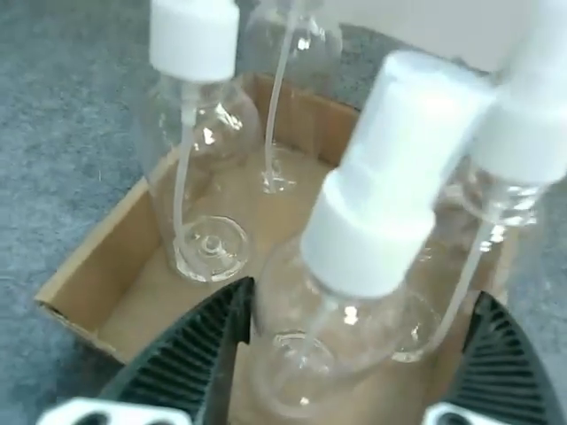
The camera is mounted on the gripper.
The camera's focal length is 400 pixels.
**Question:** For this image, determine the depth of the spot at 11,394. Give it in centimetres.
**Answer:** 15.7 cm

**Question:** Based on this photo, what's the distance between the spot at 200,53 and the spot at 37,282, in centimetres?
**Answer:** 14.3 cm

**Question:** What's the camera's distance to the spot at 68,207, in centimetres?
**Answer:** 20.5 cm

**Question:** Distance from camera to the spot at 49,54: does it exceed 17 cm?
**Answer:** yes

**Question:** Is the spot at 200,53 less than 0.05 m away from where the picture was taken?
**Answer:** no

